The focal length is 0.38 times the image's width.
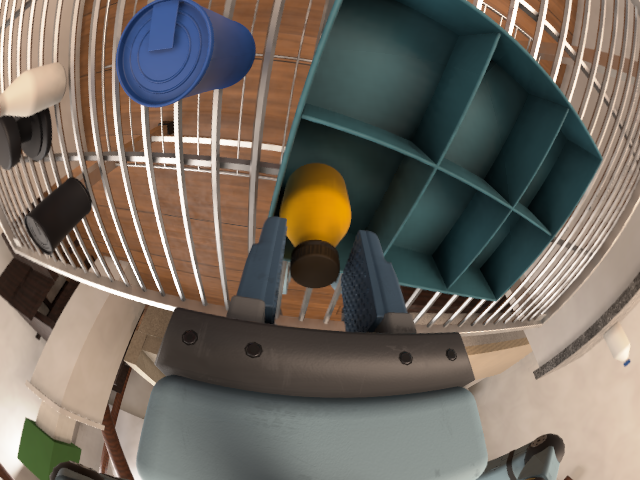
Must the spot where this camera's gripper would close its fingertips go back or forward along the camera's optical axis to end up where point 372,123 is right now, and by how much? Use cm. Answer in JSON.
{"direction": "forward", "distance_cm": 2.8}

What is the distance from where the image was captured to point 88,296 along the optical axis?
1.125 metres

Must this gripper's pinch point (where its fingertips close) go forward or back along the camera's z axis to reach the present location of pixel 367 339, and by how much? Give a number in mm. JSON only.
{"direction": "back", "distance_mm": 65}

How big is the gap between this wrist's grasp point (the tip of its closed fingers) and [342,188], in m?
0.053

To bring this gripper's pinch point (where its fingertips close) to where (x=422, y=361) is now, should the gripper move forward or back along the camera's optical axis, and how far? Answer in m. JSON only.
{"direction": "back", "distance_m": 0.069}

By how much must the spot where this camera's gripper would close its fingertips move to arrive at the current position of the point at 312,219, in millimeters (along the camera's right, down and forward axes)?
(-2, -18, 4)

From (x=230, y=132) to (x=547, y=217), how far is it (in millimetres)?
1090

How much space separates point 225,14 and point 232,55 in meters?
0.064

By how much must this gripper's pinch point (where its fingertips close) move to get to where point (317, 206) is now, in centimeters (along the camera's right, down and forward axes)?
(0.0, -2.5, 0.7)

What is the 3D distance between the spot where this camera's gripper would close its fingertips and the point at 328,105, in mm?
102

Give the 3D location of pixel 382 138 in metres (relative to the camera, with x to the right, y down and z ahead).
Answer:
(0.036, -0.058, 0.128)

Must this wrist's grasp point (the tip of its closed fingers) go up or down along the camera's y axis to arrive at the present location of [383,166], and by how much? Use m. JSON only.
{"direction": "up", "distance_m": 0.064}

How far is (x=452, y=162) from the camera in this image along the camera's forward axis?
171mm

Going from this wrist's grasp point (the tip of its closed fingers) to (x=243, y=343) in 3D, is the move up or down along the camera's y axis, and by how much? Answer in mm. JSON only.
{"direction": "down", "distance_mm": 21}

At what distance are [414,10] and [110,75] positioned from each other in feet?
4.536

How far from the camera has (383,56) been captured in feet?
0.415

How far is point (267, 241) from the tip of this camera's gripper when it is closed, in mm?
38

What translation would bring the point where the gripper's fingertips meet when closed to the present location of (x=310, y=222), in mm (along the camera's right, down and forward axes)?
(-4, -16, 3)

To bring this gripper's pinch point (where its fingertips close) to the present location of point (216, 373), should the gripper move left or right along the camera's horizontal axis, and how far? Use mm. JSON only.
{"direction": "left", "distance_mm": 24}

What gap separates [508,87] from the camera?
12.7 centimetres
